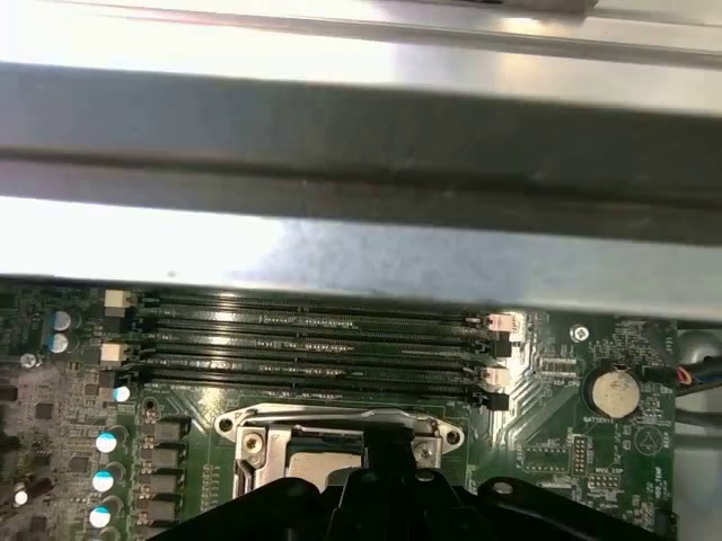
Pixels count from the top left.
* **depth to the surface at (x=406, y=113):** 3.8 cm
* **range the surface at (x=475, y=387) to the grey metal case rail located at (x=361, y=147):** 16.1 cm
* **depth of the grey metal case rail located at (x=361, y=147):** 3.9 cm
* **d(the surface at (x=480, y=338), the surface at (x=37, y=491)):** 18.6 cm
* **viewer distance to the surface at (x=32, y=414):** 18.1 cm
* **measured depth of the surface at (x=37, y=491):** 17.5 cm
* **3D distance between the surface at (x=295, y=353) and the surface at (x=542, y=416):** 10.7 cm
* **the surface at (x=480, y=338) distance from lens:** 18.1 cm
